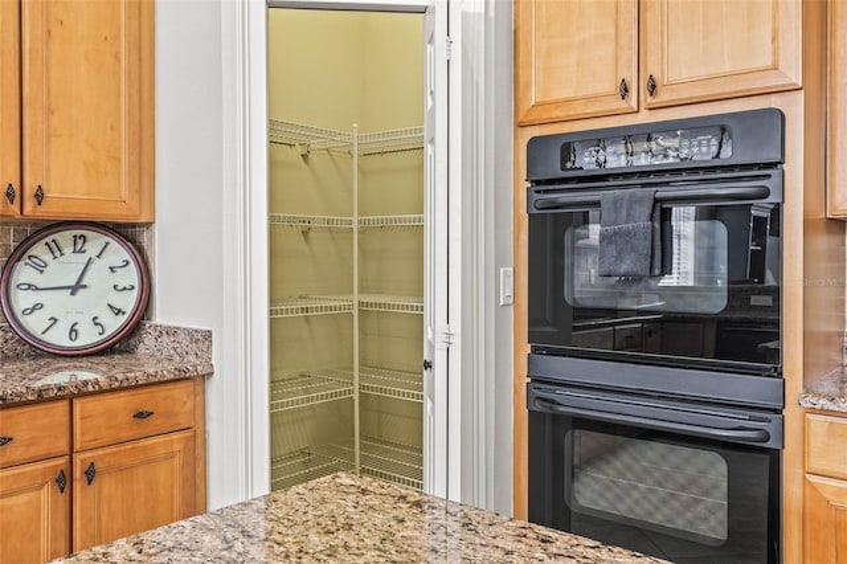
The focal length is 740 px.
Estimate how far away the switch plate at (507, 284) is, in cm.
243.2
